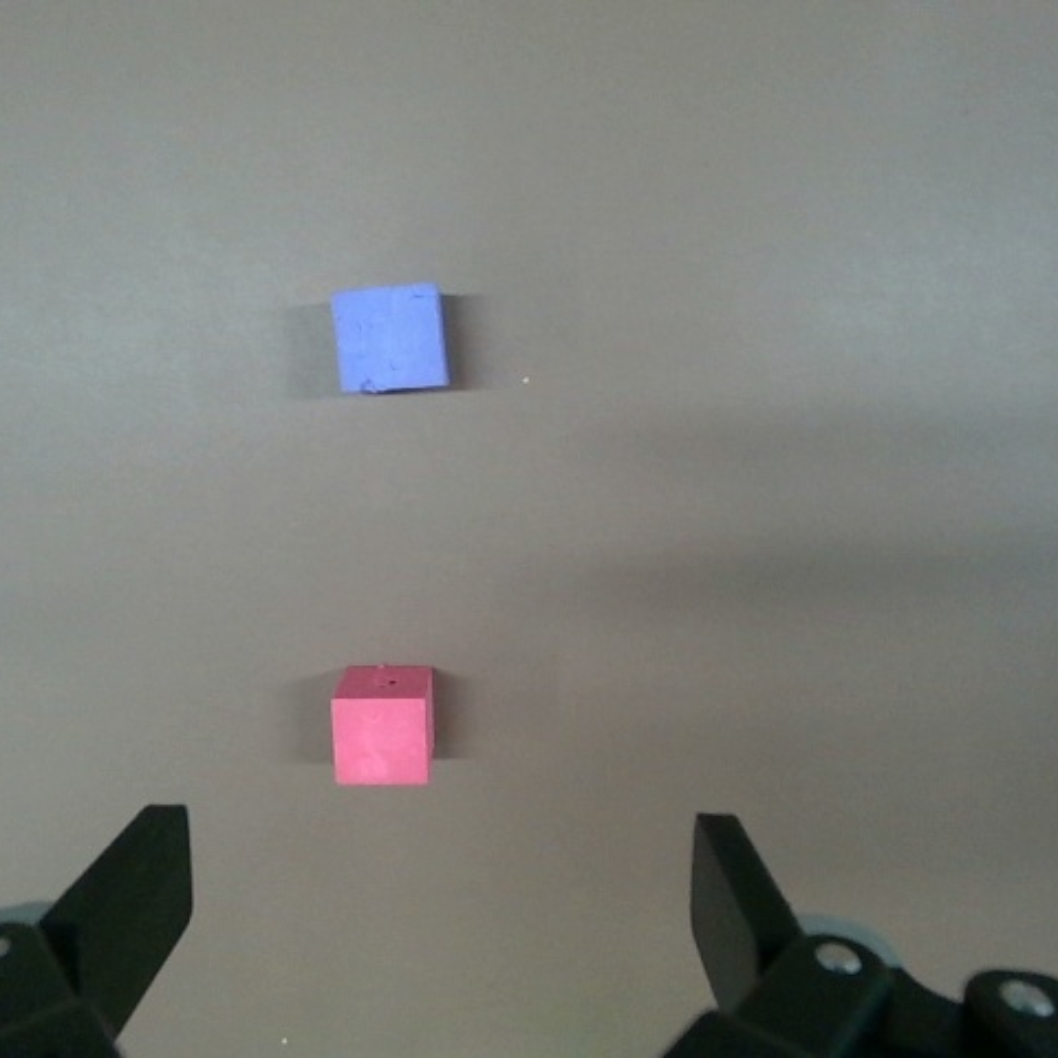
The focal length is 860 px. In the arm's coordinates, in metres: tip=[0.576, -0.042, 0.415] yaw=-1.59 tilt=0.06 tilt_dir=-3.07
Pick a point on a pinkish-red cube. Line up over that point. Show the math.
Pinkish-red cube: at (384, 721)
Going straight down, the gripper lands at: (478, 538)
Offset right in the picture ≈ -0.062 m
Offset up in the picture ≈ -0.108 m
Picture right, in the arm's axes = (cos(yaw), sin(yaw)) = (cos(-1.59), sin(-1.59)) = (-0.019, -1.000)
Picture up, in the arm's axes = (-sin(yaw), cos(yaw)) = (1.000, -0.019)
Move = offset right × picture right + offset up × picture up = -0.062 × (-0.019, -1.000) + (-0.108) × (1.000, -0.019) = (-0.107, 0.064) m
New position = tip + move = (0.576, -0.042) + (-0.107, 0.064) = (0.469, 0.022) m
Length of the move = √((-0.107)² + 0.064²) = 0.125 m
Already lined up (within 0.02 m)? 0.125 ≥ 0.02, so no
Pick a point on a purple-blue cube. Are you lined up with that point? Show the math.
Purple-blue cube: at (389, 329)
Going straight down, the gripper lands at: (478, 538)
Offset right in the picture ≈ -0.048 m
Offset up in the picture ≈ 0.134 m
Picture right, in the arm's axes = (cos(yaw), sin(yaw)) = (cos(-1.59), sin(-1.59)) = (-0.019, -1.000)
Picture up, in the arm's axes = (-sin(yaw), cos(yaw)) = (1.000, -0.019)
Move = offset right × picture right + offset up × picture up = -0.048 × (-0.019, -1.000) + 0.134 × (1.000, -0.019) = (0.135, 0.045) m
New position = tip + move = (0.576, -0.042) + (0.135, 0.045) = (0.711, 0.003) m
Length of the move = √(0.135² + 0.045²) = 0.142 m
Lined up (within 0.02 m)? 0.142 ≥ 0.02, so no
